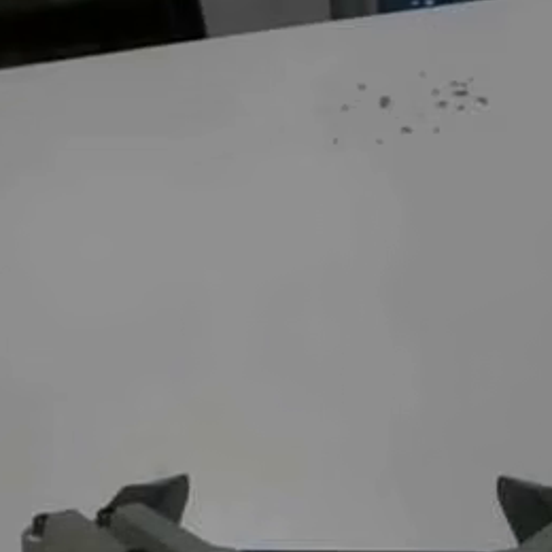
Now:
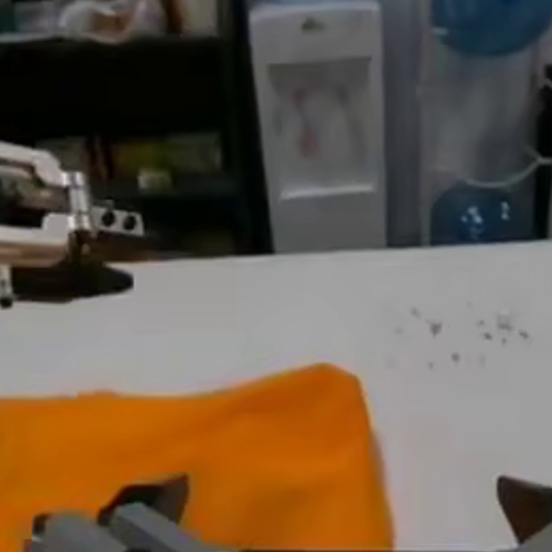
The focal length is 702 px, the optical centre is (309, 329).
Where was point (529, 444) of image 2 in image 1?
[491, 216]
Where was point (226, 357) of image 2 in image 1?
[155, 156]
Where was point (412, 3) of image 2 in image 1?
out of view
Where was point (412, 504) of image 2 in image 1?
[369, 288]
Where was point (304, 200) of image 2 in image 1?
out of view
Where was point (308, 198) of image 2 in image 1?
out of view
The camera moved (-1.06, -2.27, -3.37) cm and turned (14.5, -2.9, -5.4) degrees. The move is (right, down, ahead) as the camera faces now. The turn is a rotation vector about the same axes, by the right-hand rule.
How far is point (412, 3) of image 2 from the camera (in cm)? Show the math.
In image 1: out of view, so can't triangulate
Estimated depth ≈ 153.4 cm
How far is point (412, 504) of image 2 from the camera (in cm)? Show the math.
In image 1: (369, 288)
Lens distortion: small
Without the rotation = (369, 288) rotated by (-14.5, 2.9, 5.4) degrees = (402, 475)
Shift in y = 475 - 504 = -29 px
Pixels from centre = 475 - 329 = 146 px
Depth = (focal length · move down - pixels from centre · move ahead) / shift = (702 · (-2.27) - 146 · (-3.37)) / (-29) = (-1593.54 - (-492.02)) / (-29) = -1101.52 / (-29) = 38.0 cm
